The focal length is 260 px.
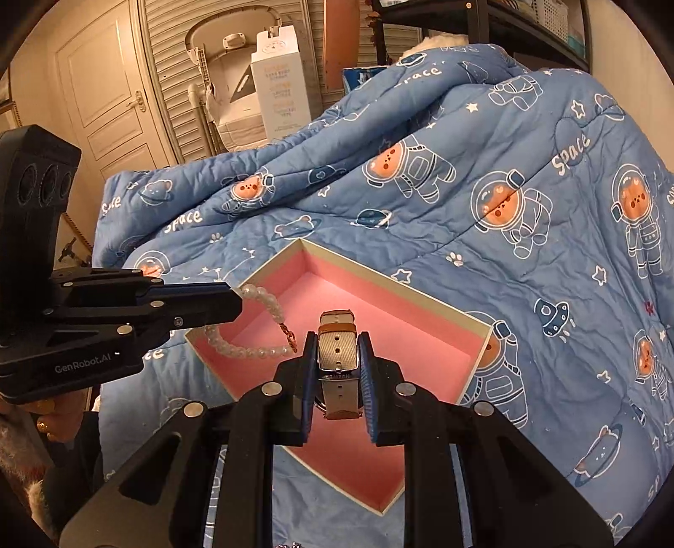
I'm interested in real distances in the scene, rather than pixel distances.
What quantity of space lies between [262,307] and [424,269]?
177 mm

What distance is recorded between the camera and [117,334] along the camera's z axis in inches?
2.75

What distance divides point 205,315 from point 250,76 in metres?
0.645

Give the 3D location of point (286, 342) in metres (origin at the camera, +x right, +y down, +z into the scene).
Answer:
(-0.046, 0.066, 0.232)

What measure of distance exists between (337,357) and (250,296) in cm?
7.0

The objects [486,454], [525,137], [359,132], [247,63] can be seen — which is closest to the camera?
[486,454]

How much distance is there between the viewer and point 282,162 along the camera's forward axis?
13.17 inches

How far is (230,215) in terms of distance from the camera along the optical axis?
36.2cm

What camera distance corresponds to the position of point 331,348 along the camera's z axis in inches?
4.43

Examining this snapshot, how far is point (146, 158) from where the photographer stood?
1548 millimetres

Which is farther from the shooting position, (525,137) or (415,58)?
(415,58)

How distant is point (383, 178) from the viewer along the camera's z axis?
0.297 m

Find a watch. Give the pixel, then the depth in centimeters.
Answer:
(337, 354), 11.1 centimeters

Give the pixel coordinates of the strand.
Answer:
(253, 333)

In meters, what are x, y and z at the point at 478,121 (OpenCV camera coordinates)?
(0.152, -0.161, 0.213)

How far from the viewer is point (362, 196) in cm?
32.5

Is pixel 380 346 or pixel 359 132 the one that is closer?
pixel 380 346

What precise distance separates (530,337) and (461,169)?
193mm

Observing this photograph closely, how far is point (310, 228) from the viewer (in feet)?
1.132
